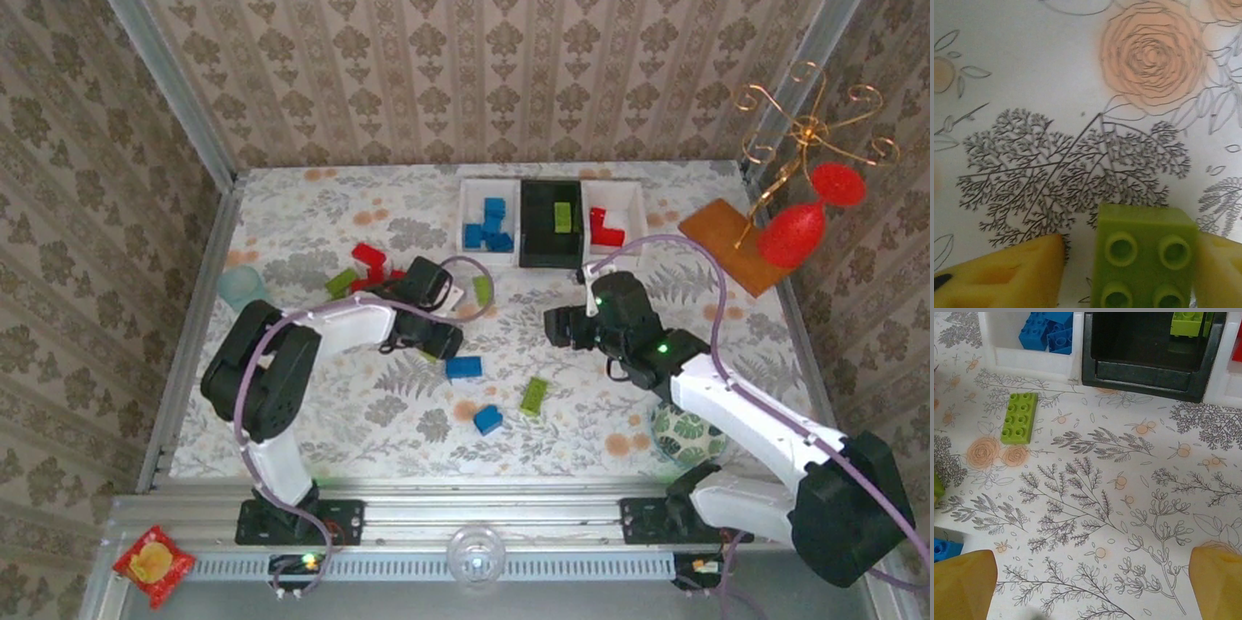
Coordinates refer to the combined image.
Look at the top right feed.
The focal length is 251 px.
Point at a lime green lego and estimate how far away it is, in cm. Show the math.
Position in the image: (1147, 256)
Edge pixels: (1094, 255), (1195, 262)
Size in pixels = sqrt((1195 - 1094)^2 + (262 - 255)^2) = 101 px
True size ≈ 3.3 cm
Distance = focal length * true size / size in pixels = 251 * 3.3 / 101 = 8.2 cm
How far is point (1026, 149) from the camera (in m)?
0.092
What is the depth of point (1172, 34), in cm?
9.2
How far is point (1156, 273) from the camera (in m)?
0.079
